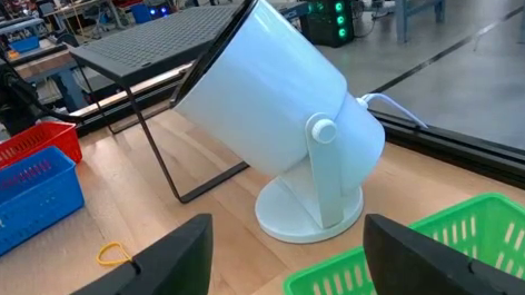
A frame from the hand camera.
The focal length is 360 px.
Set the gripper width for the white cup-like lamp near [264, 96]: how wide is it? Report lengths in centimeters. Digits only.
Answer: 9.8
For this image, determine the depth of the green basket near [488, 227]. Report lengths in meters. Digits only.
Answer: 0.235
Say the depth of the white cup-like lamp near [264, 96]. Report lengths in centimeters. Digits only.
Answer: 23.6
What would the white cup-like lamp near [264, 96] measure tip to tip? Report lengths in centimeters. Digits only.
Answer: 19.6
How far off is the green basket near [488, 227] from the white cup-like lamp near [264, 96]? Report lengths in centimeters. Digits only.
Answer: 17.0
